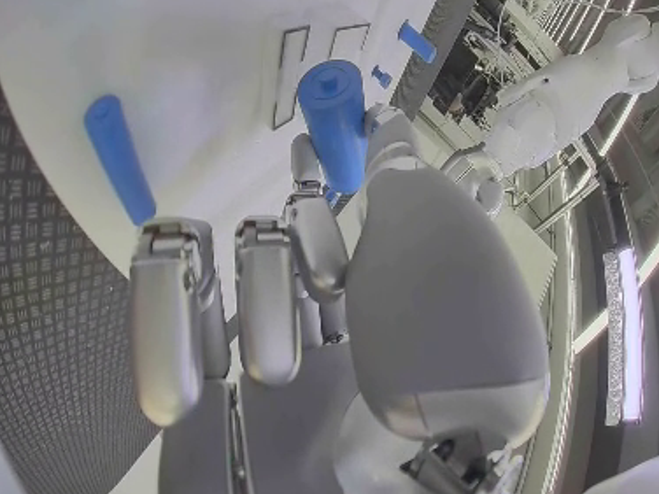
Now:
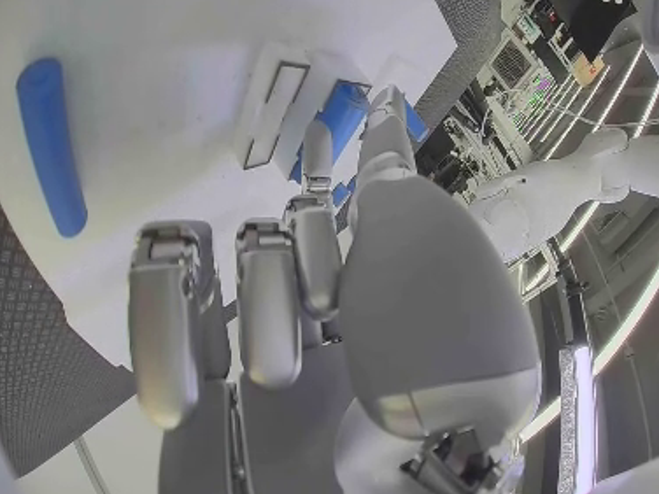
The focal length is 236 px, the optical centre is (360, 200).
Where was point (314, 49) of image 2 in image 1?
[311, 10]
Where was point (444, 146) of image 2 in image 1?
[467, 62]
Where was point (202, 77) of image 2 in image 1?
[224, 68]
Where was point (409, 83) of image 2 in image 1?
[410, 9]
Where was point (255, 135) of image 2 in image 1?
[276, 99]
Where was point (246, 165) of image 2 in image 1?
[274, 126]
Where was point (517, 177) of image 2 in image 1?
[540, 78]
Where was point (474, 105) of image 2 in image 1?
[491, 14]
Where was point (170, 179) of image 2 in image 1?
[214, 157]
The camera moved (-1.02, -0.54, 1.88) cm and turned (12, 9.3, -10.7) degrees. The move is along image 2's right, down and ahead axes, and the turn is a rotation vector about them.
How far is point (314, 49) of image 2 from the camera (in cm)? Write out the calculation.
In image 1: (311, 10)
Lens distortion: too large to triangulate
Depth by eye ≈ 11.5 cm
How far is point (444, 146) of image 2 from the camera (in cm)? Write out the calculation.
In image 1: (467, 62)
Lens distortion: too large to triangulate
Depth by eye ≈ 174.3 cm
